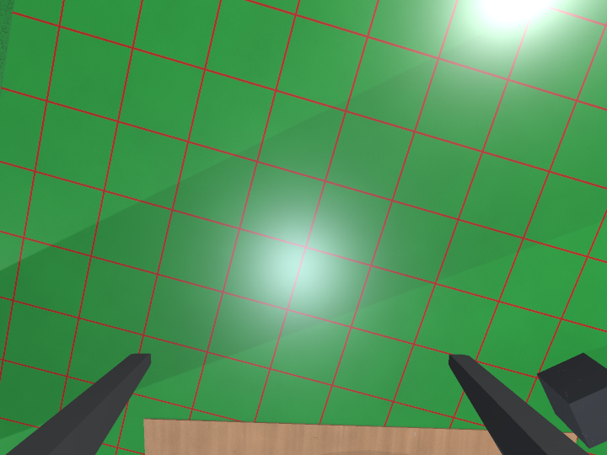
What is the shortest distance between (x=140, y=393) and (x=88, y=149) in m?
0.138

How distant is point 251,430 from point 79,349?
0.108 m

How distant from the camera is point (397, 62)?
0.644ft

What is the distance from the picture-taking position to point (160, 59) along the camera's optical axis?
7.74 inches

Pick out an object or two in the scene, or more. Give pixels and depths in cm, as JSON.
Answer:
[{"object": "block", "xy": [579, 397], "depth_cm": 19.7}]

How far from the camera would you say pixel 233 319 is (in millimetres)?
219

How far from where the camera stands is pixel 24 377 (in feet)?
0.741

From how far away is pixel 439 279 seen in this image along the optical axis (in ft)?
0.705

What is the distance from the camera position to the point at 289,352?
8.76 inches

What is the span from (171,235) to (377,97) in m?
0.128

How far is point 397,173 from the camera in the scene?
0.674 ft

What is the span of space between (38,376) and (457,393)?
23.8 centimetres

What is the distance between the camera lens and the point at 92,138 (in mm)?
203

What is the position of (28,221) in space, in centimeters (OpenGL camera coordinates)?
(-14.6, 0.3, -21.1)

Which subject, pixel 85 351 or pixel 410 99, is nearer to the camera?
pixel 410 99

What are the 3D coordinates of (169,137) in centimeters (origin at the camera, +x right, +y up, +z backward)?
(-6.9, 4.6, -20.3)

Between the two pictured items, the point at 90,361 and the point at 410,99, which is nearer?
the point at 410,99

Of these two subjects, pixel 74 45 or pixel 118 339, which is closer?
pixel 74 45
